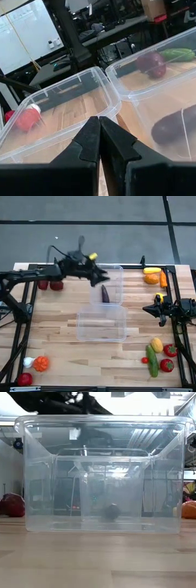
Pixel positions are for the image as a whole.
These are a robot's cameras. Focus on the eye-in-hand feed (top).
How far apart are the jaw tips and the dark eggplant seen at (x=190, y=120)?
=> approx. 173 mm
